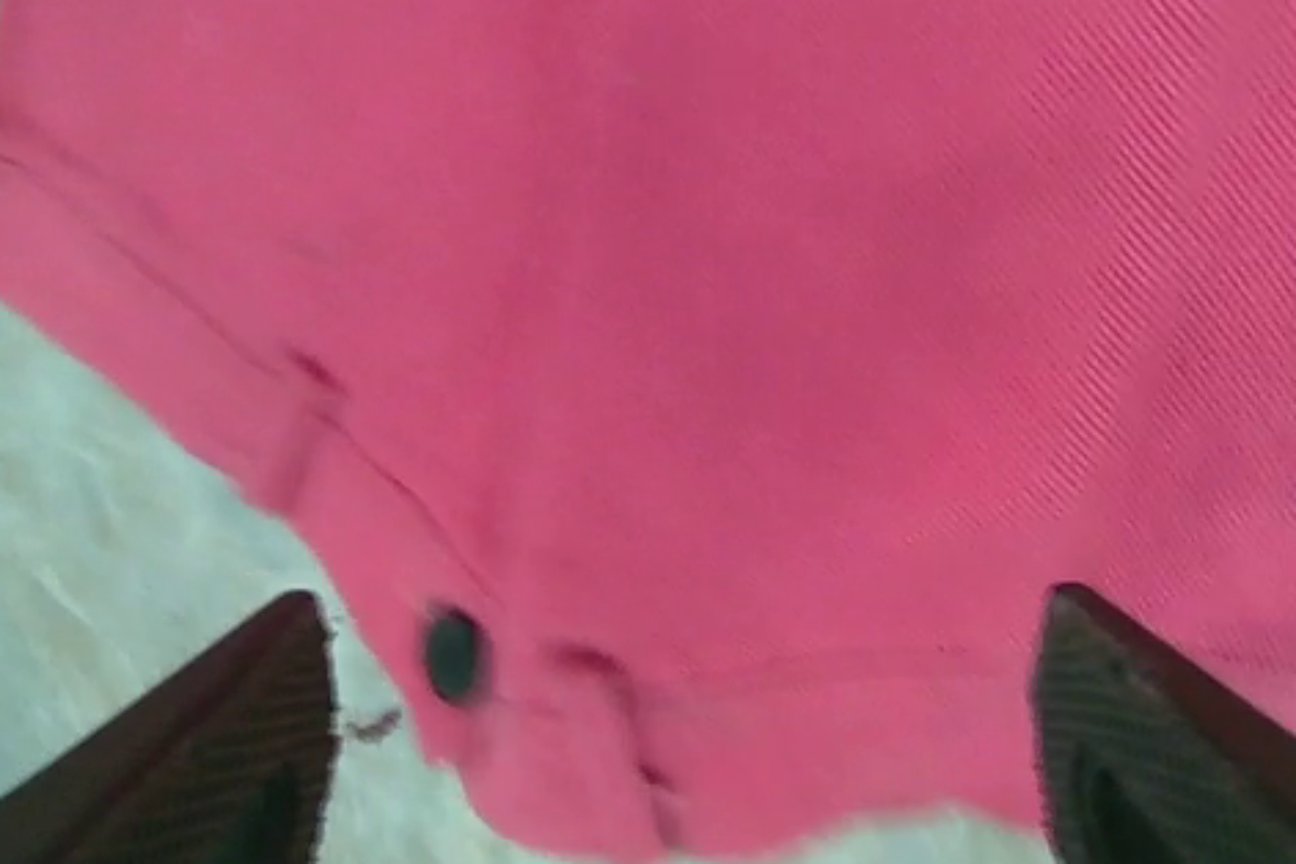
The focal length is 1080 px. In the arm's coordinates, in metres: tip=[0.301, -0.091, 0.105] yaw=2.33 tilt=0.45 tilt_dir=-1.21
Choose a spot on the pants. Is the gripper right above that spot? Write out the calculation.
Pants: at (752, 158)
Spot straight below the gripper: (922, 310)
Error right in the image ≈ -0.030 m
Error up in the image ≈ 0.023 m
Image right, in the arm's axes = (cos(yaw), sin(yaw)) = (cos(2.33), sin(2.33)) = (-0.688, 0.725)
Image up, in the arm's axes = (-sin(yaw), cos(yaw)) = (-0.725, -0.688)
Move = error right × image right + error up × image up = -0.030 × (-0.688, 0.725) + 0.023 × (-0.725, -0.688) = (0.004, -0.038) m
Goal = tip + move = (0.301, -0.091) + (0.004, -0.038) = (0.305, -0.129) m
Length of the move = √(0.004² + (-0.038)²) = 0.038 m
Lined up (within 0.02 m)? 0.038 ≥ 0.02, so no
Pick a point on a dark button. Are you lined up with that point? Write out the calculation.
Dark button: at (452, 653)
Spot straight below the gripper: (922, 310)
Error right in the image ≈ -0.100 m
Error up in the image ≈ -0.094 m
Image right, in the arm's axes = (cos(yaw), sin(yaw)) = (cos(2.33), sin(2.33)) = (-0.688, 0.725)
Image up, in the arm's axes = (-sin(yaw), cos(yaw)) = (-0.725, -0.688)
Move = error right × image right + error up × image up = -0.100 × (-0.688, 0.725) + (-0.094) × (-0.725, -0.688) = (0.137, -0.008) m
Goal = tip + move = (0.301, -0.091) + (0.137, -0.008) = (0.438, -0.099) m
Length of the move = √(0.137² + (-0.008)²) = 0.137 m
Lined up (within 0.02 m)? 0.137 ≥ 0.02, so no
